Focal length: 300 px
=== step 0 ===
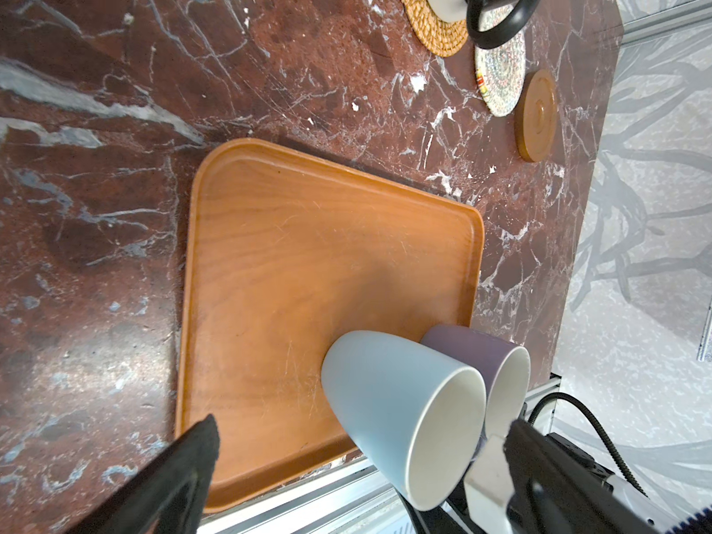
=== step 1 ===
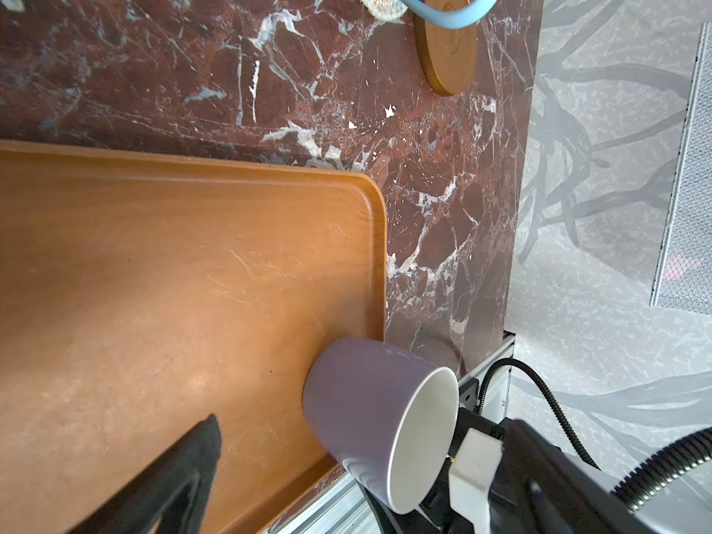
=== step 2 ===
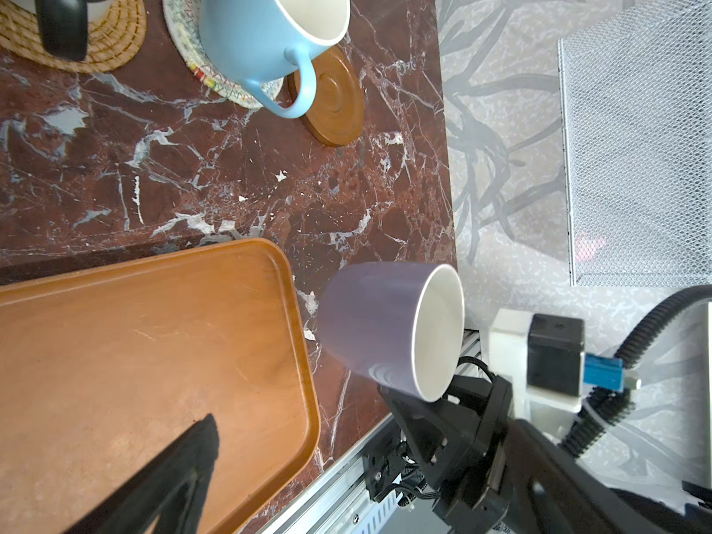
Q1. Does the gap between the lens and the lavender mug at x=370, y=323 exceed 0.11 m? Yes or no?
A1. yes

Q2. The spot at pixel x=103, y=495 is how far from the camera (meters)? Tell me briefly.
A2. Around 0.200 m.

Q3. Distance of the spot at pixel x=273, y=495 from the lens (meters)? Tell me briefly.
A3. 0.277 m, roughly.

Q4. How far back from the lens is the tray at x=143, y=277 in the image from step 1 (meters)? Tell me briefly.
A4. The tray at x=143, y=277 in the image from step 1 sits about 0.145 m away.

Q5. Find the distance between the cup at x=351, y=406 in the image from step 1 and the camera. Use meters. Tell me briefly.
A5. Roughly 0.192 m.

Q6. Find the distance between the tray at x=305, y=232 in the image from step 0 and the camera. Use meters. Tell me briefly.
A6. Looks like 0.217 m.

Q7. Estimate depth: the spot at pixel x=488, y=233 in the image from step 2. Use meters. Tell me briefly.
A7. The depth is 0.642 m.

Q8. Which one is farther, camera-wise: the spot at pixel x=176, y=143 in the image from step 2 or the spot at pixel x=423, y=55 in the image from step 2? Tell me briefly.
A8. The spot at pixel x=423, y=55 in the image from step 2, I'd say.

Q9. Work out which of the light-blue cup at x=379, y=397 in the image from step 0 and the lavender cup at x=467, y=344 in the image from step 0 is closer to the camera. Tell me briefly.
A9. The nearer one is the light-blue cup.

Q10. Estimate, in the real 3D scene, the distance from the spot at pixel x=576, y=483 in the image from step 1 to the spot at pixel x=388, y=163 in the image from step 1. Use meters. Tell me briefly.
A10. I get 0.243 m.

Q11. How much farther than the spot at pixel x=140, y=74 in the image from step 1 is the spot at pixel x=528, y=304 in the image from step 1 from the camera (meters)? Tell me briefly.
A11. Estimated 0.493 m.

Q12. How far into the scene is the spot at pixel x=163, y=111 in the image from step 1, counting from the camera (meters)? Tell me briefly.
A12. Roughly 0.144 m from the viewpoint.

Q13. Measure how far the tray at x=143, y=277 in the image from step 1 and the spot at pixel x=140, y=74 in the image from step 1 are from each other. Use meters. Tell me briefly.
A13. About 0.086 m apart.

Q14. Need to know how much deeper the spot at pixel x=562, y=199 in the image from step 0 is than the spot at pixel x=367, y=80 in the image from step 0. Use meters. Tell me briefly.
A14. 0.297 m, approximately.

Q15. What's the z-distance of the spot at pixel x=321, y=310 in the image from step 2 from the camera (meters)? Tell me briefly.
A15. 0.234 m, roughly.

